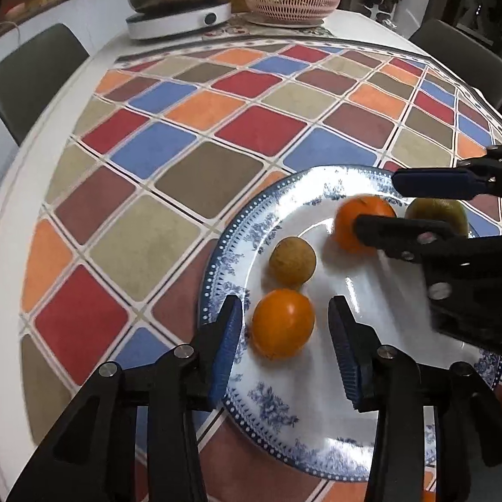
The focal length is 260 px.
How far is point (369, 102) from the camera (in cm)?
28.8
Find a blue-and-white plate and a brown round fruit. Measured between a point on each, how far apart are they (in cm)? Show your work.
Blue-and-white plate: at (313, 450), depth: about 10.2 cm
Brown round fruit: at (292, 262), depth: about 14.3 cm
Gap across the image: about 9.6 cm
Depth gap = 14.3 - 10.2 = 4.1 cm
Total distance = sqrt(gap across the image^2 + depth gap^2) = sqrt(9.6^2 + 4.1^2) = 10.4 cm
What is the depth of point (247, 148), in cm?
22.2
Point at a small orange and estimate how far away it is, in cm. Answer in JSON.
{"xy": [283, 323], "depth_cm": 12.1}
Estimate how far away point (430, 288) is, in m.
0.08
